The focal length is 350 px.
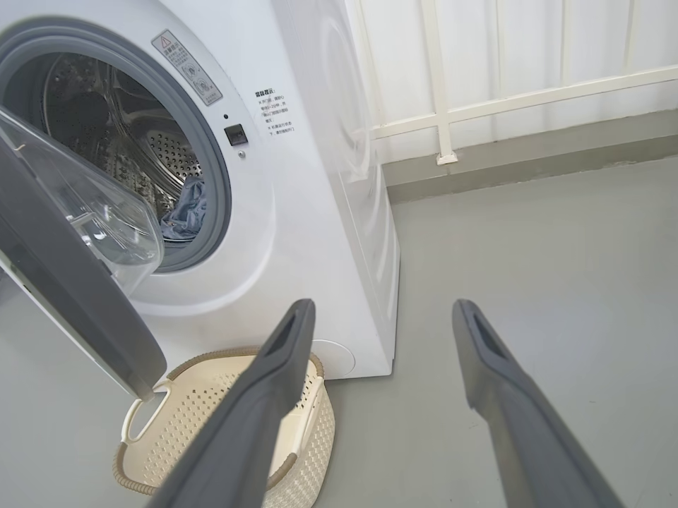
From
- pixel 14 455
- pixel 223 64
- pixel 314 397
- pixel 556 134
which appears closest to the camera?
pixel 223 64

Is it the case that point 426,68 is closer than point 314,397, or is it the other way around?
point 314,397

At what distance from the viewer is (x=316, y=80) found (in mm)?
399

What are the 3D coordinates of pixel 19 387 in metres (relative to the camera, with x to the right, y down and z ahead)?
(-0.804, 0.338, 0.914)

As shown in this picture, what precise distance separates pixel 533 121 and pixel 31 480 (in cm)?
146.1

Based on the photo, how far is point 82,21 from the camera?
0.358m

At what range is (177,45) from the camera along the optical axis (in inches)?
14.13

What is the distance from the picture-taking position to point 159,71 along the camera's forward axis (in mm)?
379

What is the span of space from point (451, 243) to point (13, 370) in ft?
4.026

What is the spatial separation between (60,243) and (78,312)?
47 mm

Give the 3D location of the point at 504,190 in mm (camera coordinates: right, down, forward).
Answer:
(490, -188, 978)

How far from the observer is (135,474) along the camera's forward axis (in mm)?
486

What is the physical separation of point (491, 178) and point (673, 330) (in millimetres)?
628

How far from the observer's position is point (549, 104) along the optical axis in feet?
3.147

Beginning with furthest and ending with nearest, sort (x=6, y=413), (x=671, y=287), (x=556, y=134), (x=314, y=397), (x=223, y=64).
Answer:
(x=556, y=134), (x=6, y=413), (x=671, y=287), (x=314, y=397), (x=223, y=64)

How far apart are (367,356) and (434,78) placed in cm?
75.2

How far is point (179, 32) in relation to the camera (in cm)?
34.9

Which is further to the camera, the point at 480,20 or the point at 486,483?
the point at 480,20

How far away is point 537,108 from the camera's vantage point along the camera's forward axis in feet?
3.180

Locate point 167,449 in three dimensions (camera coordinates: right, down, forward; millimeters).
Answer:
(-257, 295, 541)

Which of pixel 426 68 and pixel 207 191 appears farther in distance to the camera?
pixel 426 68

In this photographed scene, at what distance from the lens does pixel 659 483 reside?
1.090ft

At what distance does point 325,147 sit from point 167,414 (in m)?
0.474
